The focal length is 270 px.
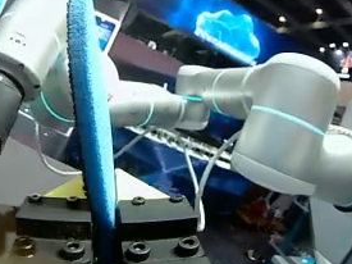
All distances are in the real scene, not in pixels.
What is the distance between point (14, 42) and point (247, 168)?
330 millimetres

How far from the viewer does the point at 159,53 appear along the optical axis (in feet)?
7.782

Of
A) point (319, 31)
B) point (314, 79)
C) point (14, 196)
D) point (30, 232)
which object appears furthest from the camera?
point (319, 31)

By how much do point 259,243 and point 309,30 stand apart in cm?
580.9

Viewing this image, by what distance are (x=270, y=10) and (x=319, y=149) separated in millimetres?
7076

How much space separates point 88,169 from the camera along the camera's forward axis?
0.254 feet

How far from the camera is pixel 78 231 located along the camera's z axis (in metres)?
0.074

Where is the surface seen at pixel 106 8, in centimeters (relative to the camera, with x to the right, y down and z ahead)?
(-145.5, -266.0, 529.0)

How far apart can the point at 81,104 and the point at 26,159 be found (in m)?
0.905

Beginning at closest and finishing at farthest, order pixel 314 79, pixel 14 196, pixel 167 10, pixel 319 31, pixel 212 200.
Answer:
pixel 314 79 < pixel 14 196 < pixel 167 10 < pixel 212 200 < pixel 319 31

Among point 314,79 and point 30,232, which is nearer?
point 30,232

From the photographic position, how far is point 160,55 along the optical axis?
2377mm

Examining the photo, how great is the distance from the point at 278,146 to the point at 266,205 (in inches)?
140.94

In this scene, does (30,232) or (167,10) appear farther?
(167,10)

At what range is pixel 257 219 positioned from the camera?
3.394m

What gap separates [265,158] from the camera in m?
0.340

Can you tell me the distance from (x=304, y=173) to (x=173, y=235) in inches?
12.35

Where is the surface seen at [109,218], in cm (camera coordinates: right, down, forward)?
(-2.0, 2.9, 8.3)

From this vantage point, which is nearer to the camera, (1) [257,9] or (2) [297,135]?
(2) [297,135]

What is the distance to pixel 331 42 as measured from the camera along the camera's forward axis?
653.6cm

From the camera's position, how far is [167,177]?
2.648 metres

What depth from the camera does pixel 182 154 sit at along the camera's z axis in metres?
2.627

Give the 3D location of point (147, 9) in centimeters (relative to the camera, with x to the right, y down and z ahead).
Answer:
(-22.7, -107.1, 221.0)
